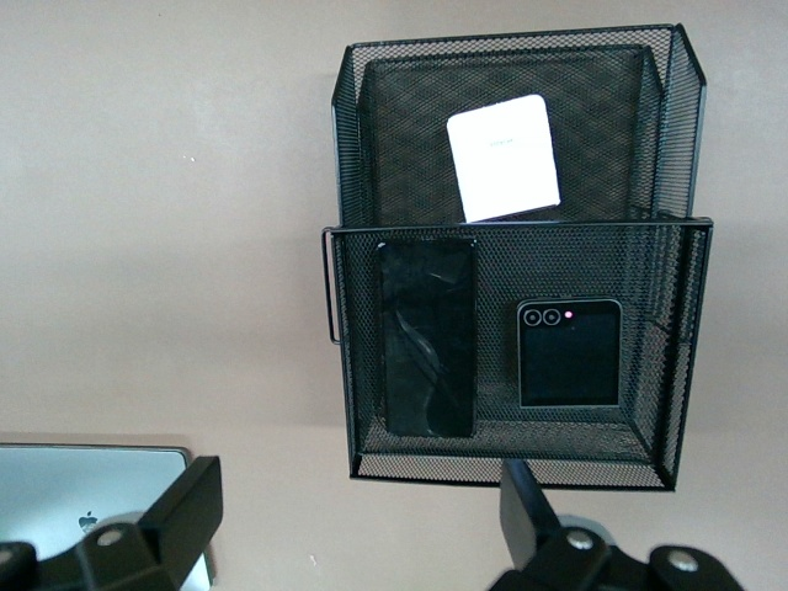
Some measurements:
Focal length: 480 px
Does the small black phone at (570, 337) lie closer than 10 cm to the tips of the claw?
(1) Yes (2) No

(2) No

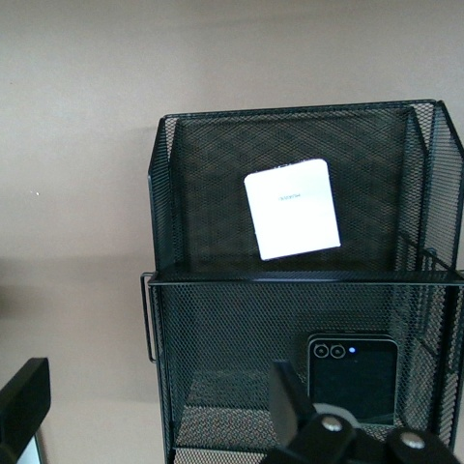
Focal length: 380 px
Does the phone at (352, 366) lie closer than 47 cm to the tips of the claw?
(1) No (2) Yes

(2) Yes

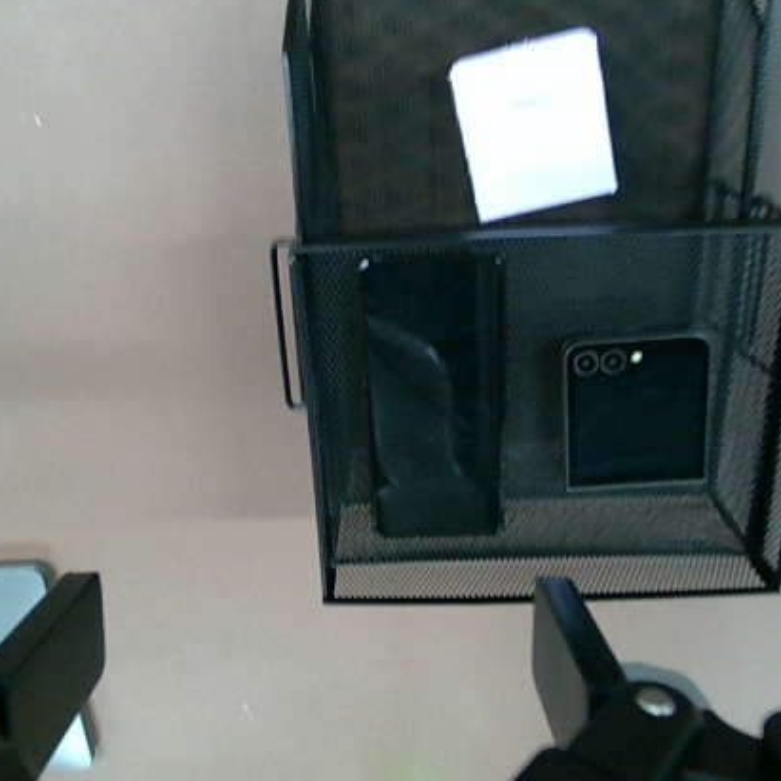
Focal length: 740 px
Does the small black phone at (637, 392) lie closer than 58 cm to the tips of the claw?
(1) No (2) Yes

(2) Yes

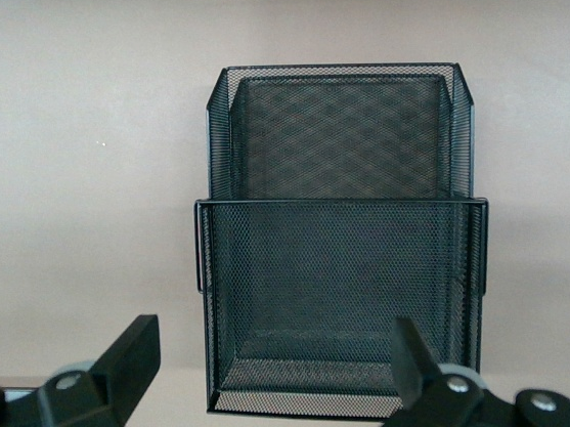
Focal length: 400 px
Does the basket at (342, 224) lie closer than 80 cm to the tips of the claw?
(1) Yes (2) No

(1) Yes

